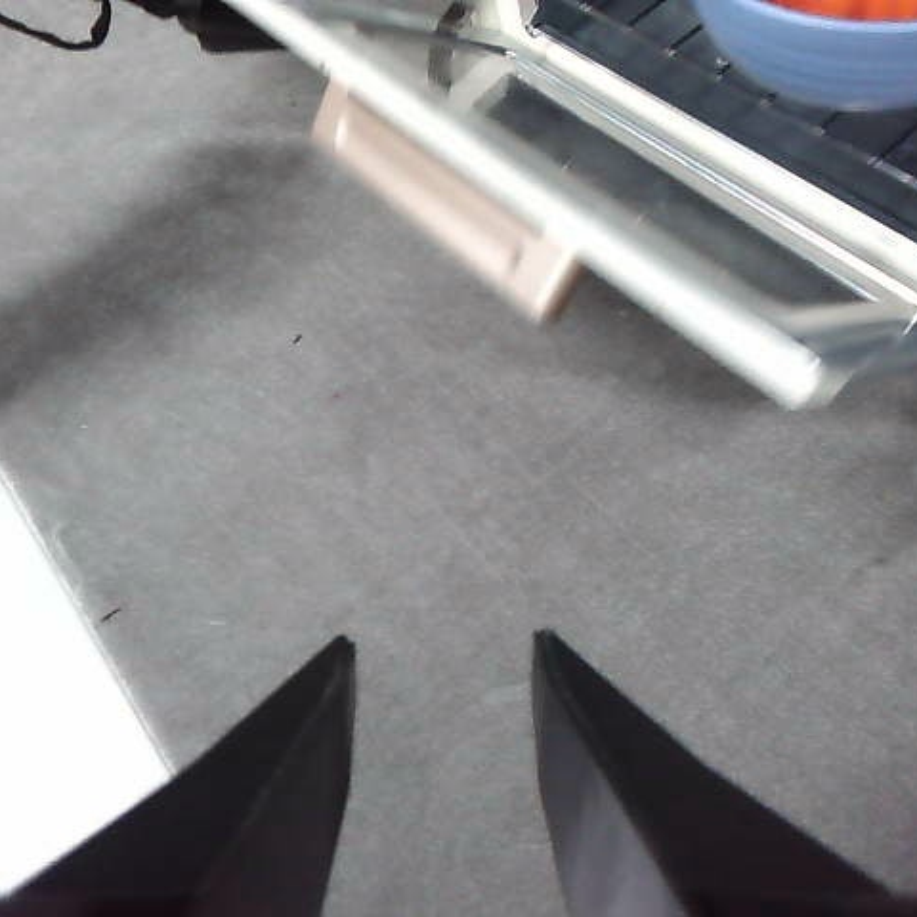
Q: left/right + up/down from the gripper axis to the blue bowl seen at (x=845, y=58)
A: right: 12.0 centimeters, then up: 8.9 centimeters
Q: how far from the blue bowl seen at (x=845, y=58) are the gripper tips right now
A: 23.4 centimeters
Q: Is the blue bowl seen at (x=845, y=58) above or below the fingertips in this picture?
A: above
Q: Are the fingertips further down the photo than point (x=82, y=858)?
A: no
